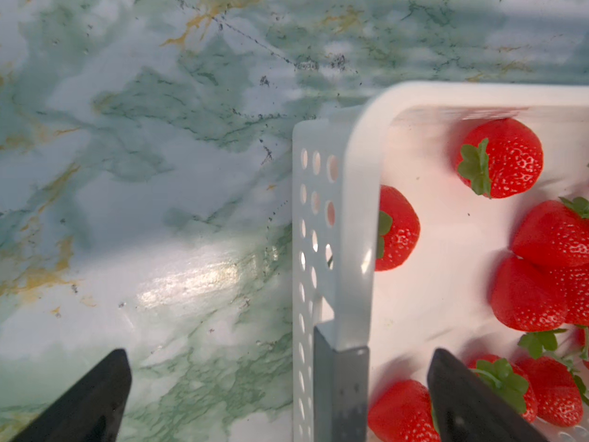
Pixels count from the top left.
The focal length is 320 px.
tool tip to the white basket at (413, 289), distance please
Distance is 13.9 centimeters.
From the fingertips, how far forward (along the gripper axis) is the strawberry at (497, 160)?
Estimated 9.1 centimeters.
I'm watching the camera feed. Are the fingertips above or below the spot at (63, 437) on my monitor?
In the picture, the fingertips are above the spot at (63, 437).
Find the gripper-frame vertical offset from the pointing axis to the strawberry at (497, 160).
The up/down move of the end effector in its own frame that lines it up with the strawberry at (497, 160) is 2.6 centimeters up.
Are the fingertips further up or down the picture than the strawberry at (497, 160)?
In the picture, the fingertips appear further down.
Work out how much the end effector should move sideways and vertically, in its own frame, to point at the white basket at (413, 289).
You'd move 9.0 centimeters to the right and 5.6 centimeters down.
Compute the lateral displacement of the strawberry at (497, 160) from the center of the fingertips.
Best guess: 11.8 centimeters to the right.
